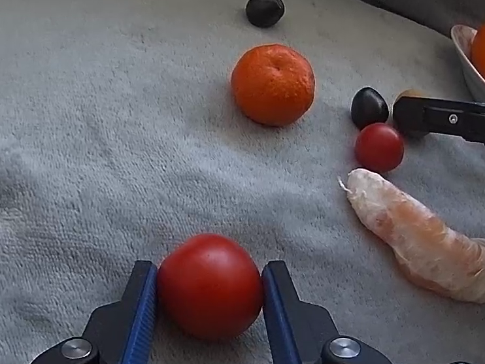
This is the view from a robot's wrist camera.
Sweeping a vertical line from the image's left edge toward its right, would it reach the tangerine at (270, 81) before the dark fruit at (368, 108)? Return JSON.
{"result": "yes"}

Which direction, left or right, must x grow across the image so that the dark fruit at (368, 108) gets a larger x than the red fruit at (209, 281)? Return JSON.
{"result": "right"}

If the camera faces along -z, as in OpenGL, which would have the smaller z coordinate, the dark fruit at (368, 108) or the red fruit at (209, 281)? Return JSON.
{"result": "the dark fruit"}

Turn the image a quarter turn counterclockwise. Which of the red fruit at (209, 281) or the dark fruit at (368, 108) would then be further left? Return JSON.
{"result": "the dark fruit"}

